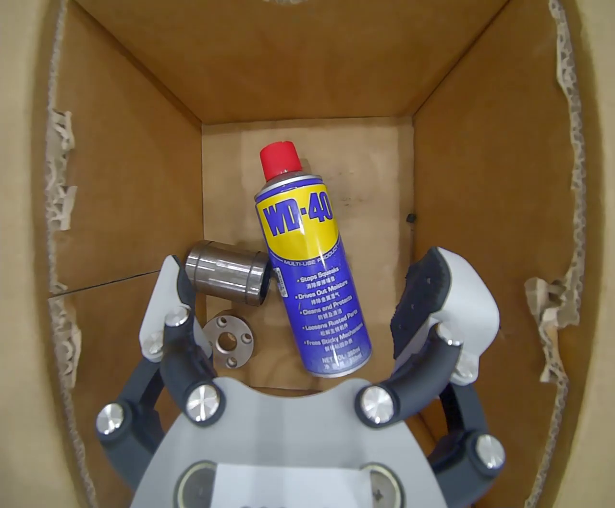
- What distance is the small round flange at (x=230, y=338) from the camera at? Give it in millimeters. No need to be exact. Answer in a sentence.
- The camera is separated from the small round flange at (x=230, y=338) by 240 mm.
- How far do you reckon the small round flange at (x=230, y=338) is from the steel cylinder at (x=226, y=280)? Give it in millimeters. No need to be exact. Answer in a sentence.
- Going straight from the small round flange at (x=230, y=338) to the steel cylinder at (x=226, y=280) covers 74 mm.
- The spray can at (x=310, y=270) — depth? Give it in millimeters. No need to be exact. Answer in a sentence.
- The camera is separated from the spray can at (x=310, y=270) by 177 mm.
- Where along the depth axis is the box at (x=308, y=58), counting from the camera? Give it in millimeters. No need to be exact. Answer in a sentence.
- Measured from the camera, the box at (x=308, y=58) is 148 mm away.
